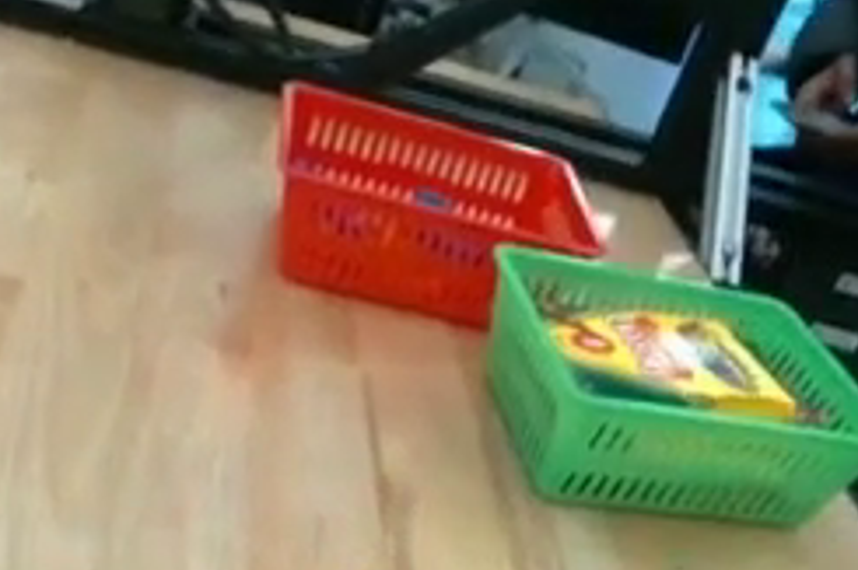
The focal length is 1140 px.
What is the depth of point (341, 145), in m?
0.578
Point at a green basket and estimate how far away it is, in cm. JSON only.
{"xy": [618, 452], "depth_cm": 43.5}
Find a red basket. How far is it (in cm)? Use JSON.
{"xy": [407, 159], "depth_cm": 58.6}
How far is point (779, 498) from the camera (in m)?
0.466
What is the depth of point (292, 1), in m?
1.027
